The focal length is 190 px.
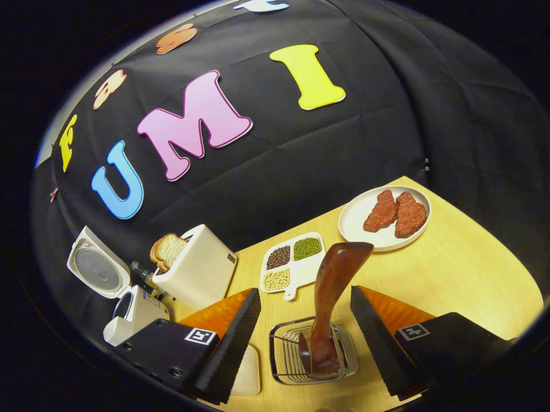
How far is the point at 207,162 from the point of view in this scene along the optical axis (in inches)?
21.64

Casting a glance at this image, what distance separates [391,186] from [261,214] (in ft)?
1.363

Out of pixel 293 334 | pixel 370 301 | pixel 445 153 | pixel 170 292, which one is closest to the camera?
pixel 370 301

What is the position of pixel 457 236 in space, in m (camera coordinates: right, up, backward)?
(0.296, -0.056, -0.186)

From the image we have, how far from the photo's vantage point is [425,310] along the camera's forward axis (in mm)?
139

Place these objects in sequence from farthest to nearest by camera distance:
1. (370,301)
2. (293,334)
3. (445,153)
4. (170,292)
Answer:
(445,153)
(170,292)
(293,334)
(370,301)

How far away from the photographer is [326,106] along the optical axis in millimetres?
474

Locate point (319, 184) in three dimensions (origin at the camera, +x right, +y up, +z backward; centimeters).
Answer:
(14.2, 7.9, -58.0)

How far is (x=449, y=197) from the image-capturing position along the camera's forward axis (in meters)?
0.502

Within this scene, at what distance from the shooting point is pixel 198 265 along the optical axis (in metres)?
0.386

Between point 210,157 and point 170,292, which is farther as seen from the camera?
point 210,157

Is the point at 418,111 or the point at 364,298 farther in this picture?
the point at 418,111

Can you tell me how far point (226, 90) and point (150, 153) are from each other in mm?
355

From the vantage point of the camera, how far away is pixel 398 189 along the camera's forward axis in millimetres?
341

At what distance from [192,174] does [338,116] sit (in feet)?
1.674

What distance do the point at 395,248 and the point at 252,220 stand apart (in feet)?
1.550

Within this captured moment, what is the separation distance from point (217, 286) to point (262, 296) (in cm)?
12.9

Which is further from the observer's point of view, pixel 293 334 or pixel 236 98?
pixel 236 98

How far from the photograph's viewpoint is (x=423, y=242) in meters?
0.227

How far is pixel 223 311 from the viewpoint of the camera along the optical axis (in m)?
0.102

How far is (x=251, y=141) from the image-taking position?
52.5 centimetres

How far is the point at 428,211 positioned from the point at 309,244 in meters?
0.261

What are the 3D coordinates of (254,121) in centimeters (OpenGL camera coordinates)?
(-7.1, 28.7, -49.8)
